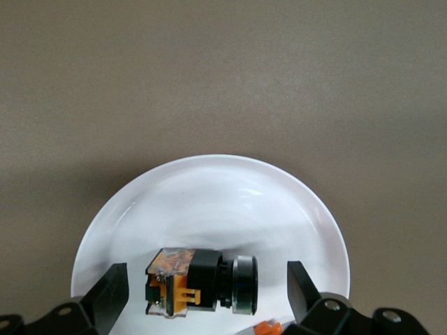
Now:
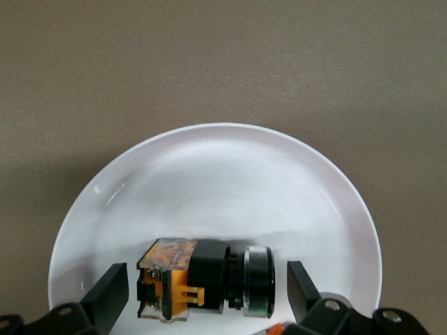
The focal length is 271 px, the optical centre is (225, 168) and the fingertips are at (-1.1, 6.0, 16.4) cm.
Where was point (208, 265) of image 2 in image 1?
[204, 271]
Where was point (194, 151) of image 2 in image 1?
[193, 175]
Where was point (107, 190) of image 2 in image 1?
[120, 207]
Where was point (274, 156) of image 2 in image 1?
[260, 179]
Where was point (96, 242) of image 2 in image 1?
[110, 251]
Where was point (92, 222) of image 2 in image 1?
[107, 234]
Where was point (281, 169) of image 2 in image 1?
[266, 190]
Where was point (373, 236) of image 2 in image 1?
[342, 247]
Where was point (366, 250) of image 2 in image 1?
[337, 258]
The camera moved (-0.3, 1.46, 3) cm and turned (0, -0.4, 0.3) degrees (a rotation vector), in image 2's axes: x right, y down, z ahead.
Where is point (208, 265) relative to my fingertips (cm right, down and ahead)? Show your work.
Same point in image 1: (204, 271)
Lens distortion: small
Corrected for the turn = (204, 271) rotated by (0, 0.4, -0.3) degrees = (206, 271)
Parallax in y = 271 − 265 = 6 px, too small to triangulate
Depth ≈ 13.2 cm
Right of the camera = (x − centre x) × depth ÷ focal length = (208 − 225) × 13.2 ÷ 271 = -0.8 cm
Down from the camera = (y − centre y) × depth ÷ focal length = (265 − 168) × 13.2 ÷ 271 = 4.7 cm
Offset = (right, down, depth) − fingertips = (-0.8, 4.7, 13.2) − (-1.1, 6.0, 16.4) = (0.3, -1.3, -3.2) cm
Between the fingers? maybe
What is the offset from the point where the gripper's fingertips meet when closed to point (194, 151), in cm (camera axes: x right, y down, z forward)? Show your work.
Same point in image 1: (193, 175)
Lens distortion: small
Corrected for the turn = (193, 175) rotated by (0, 0.4, -0.3) degrees = (195, 175)
Parallax in y = 175 − 151 = 24 px
Pixels from centre = 175 − 168 = 7 px
Depth = (focal length × move down − pixels from centre × move ahead) ÷ parallax = (271 × 1.46 − 7 × 3) ÷ 24 = (395.66 − 21) ÷ 24 = 374.66 ÷ 24 = 15.6 cm
Right of the camera = (x − centre x) × depth ÷ focal length = (194 − 225) × 15.6 ÷ 271 = -1.8 cm
Down from the camera = (y − centre y) × depth ÷ focal length = (151 − 168) × 15.6 ÷ 271 = -1.0 cm
Offset = (right, down, depth) − fingertips = (-1.8, -1.0, 15.6) − (-1.1, 6.0, 16.4) = (-0.7, -7.0, -0.8) cm
Between the fingers? no
